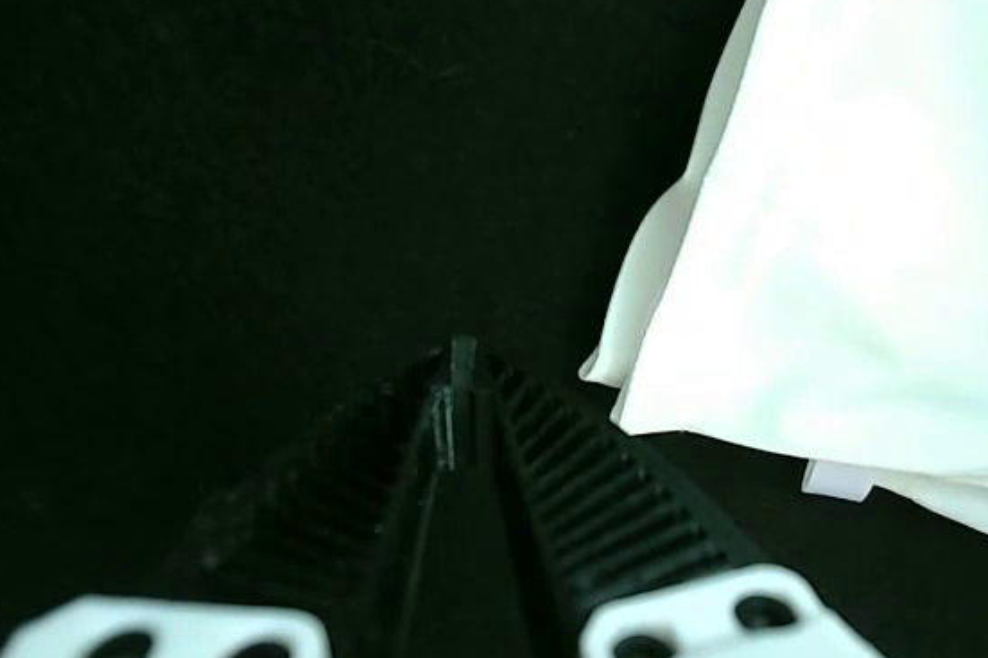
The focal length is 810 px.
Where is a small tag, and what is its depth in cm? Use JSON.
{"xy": [840, 483], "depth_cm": 18.5}
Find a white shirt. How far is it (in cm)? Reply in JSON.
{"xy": [884, 190], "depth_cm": 16.8}
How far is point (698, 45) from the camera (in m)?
0.16
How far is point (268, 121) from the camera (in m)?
0.17
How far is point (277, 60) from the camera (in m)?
0.16
